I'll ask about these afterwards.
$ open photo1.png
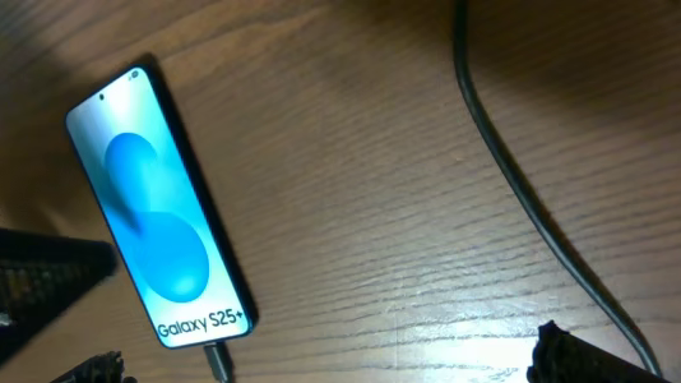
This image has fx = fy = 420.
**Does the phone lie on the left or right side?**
Left

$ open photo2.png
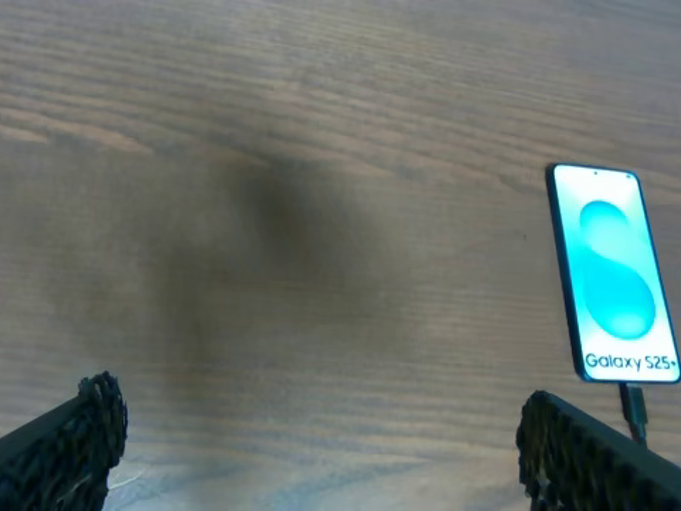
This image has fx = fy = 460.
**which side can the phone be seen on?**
Right

